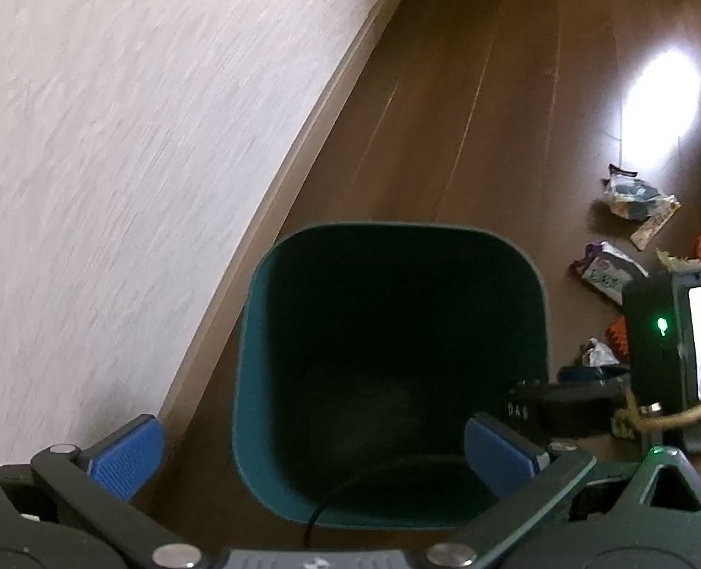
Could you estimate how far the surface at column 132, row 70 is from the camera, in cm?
about 34.0cm
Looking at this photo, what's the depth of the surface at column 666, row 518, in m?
about 0.060m
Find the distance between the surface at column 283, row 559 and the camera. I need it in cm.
about 5.8cm
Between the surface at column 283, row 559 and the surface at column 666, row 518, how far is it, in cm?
about 6.4cm
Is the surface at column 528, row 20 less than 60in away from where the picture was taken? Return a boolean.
true
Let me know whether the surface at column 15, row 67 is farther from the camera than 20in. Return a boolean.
false
